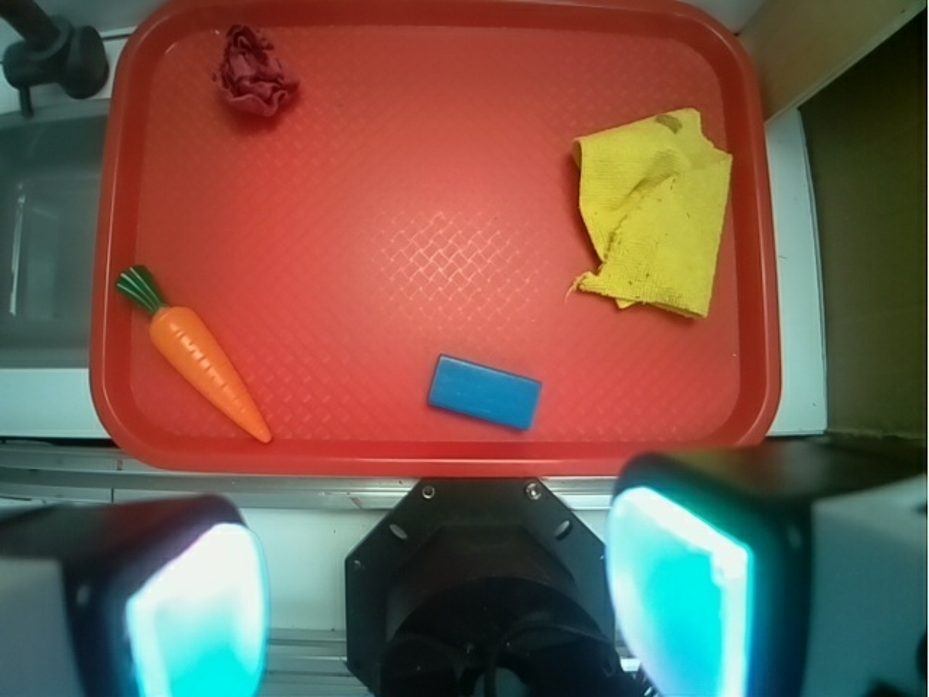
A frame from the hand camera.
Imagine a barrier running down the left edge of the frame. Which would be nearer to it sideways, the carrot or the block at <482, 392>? the carrot
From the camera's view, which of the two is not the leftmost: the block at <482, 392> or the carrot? the block
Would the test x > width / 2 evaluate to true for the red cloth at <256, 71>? no
